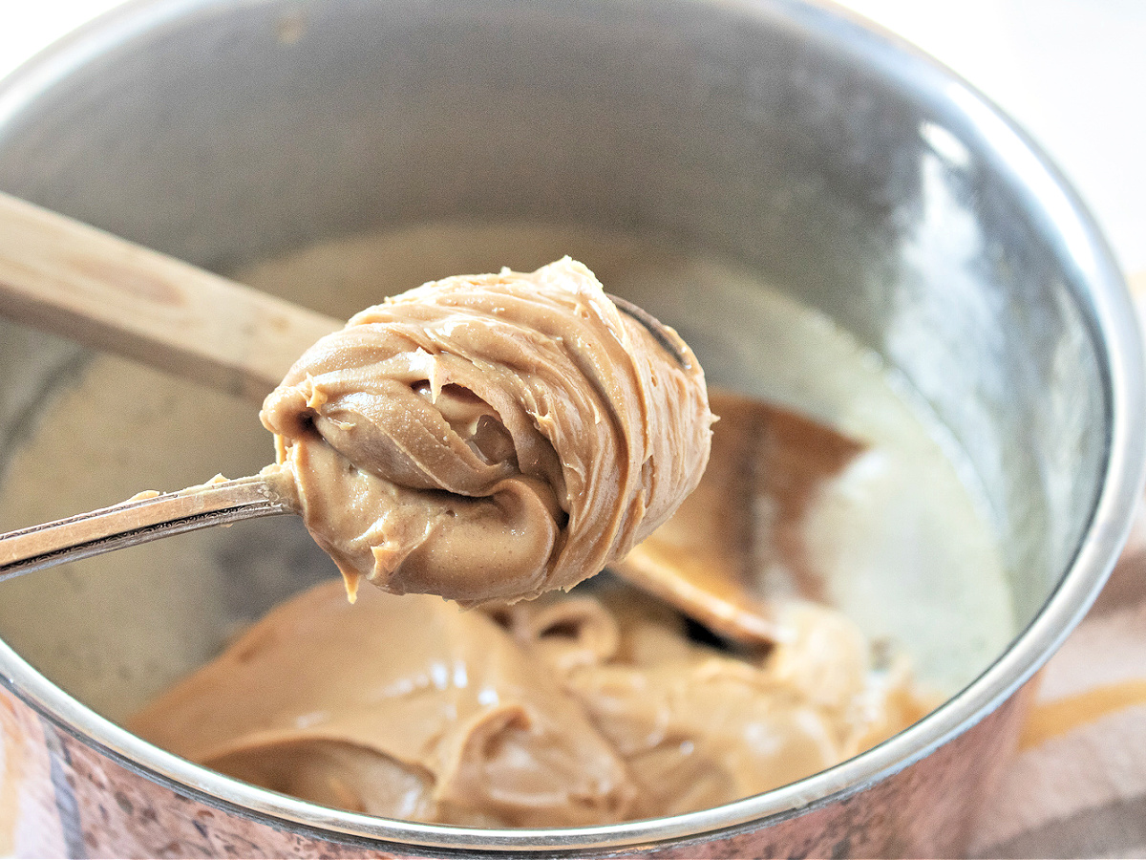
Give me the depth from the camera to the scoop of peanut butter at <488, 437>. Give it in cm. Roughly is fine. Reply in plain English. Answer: Along the camera's viewing axis, the scoop of peanut butter at <488, 437> is 21 centimeters out.
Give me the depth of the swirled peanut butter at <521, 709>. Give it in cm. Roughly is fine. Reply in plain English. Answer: Along the camera's viewing axis, the swirled peanut butter at <521, 709> is 26 centimeters out.
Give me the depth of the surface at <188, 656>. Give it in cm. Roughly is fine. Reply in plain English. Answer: Along the camera's viewing axis, the surface at <188, 656> is 29 centimeters out.
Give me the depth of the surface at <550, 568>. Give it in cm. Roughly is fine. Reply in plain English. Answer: Along the camera's viewing axis, the surface at <550, 568> is 21 centimeters out.
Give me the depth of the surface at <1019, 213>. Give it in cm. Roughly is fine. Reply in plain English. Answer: Along the camera's viewing axis, the surface at <1019, 213> is 27 centimeters out.
